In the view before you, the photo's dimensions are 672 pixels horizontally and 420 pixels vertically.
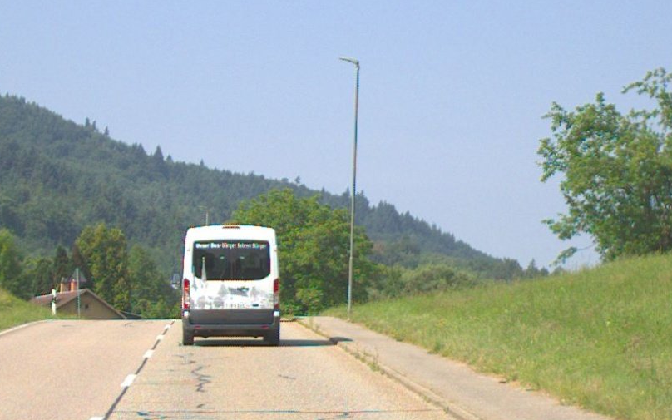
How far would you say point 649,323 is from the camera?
3781 cm

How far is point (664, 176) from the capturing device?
8032cm

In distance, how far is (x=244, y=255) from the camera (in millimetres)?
57102

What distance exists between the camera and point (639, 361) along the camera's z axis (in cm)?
3400

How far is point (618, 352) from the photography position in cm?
3637

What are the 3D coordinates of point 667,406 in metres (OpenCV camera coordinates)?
(3.22, 1.89, 27.72)

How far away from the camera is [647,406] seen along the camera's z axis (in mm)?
28230

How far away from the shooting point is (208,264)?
56937mm

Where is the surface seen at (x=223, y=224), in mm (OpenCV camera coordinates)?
(-2258, 295, 57260)

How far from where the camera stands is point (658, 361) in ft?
110

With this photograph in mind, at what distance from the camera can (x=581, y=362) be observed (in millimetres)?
36020
